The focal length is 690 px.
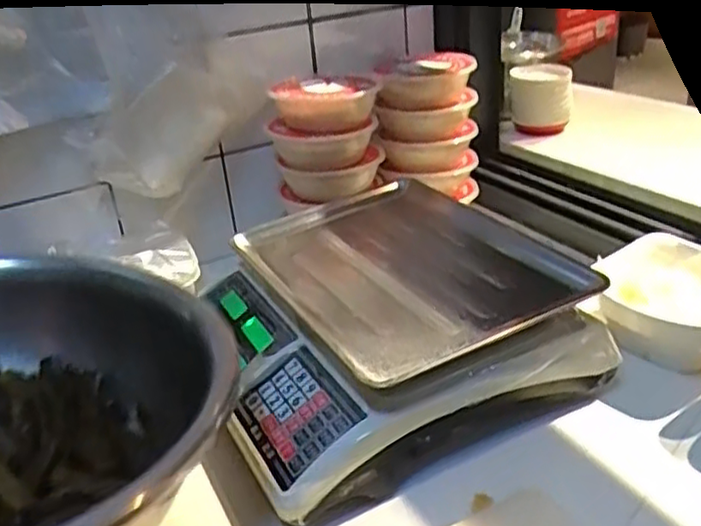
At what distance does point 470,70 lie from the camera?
3.084ft

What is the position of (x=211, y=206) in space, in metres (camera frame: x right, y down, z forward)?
(-0.213, -0.086, 1.050)

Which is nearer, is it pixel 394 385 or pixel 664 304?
pixel 394 385

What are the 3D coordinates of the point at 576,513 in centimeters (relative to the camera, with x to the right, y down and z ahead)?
(17.1, 19.0, 52.0)

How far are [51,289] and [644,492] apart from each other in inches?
21.32

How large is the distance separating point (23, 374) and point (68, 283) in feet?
0.319

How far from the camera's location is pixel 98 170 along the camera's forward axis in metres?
0.805

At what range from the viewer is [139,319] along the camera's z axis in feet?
2.054

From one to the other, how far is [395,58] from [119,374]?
2.105 feet

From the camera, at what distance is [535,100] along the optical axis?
111.0cm

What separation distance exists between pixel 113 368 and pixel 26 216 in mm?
309

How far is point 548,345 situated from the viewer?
0.579 m

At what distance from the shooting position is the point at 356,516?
54.4 cm

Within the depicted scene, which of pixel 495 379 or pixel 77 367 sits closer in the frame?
pixel 495 379

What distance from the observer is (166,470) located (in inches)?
15.53

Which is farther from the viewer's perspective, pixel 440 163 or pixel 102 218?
pixel 440 163

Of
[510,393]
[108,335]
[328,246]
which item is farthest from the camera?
[328,246]

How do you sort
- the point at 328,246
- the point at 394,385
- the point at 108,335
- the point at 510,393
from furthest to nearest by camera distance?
1. the point at 328,246
2. the point at 108,335
3. the point at 510,393
4. the point at 394,385

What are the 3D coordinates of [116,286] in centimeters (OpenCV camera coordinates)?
(-21.3, 2.1, 62.3)

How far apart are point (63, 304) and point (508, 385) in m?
0.408

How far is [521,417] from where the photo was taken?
1.986 ft

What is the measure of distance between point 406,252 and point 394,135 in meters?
0.163

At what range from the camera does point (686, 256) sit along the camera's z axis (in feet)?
2.449
